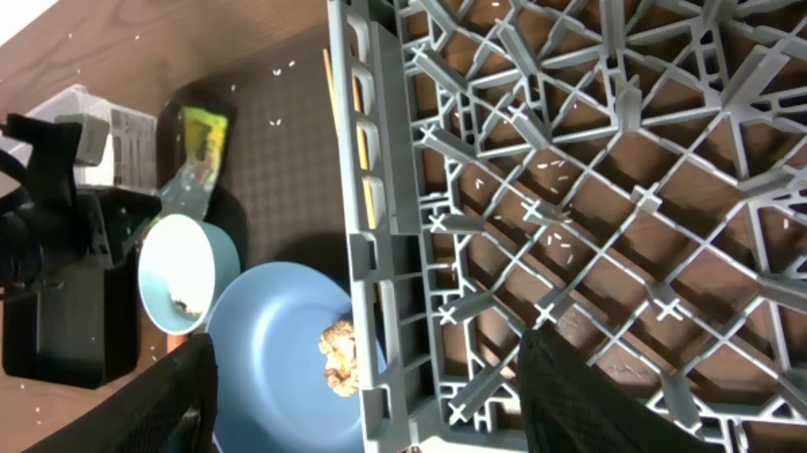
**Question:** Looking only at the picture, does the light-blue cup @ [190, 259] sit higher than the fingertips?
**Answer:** Yes.

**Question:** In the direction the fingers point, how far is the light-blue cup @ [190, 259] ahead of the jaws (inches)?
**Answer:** 13 inches.

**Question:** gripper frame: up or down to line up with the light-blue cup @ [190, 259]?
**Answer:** Down.

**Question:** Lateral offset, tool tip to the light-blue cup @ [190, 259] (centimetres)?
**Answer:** Left by 20 centimetres.

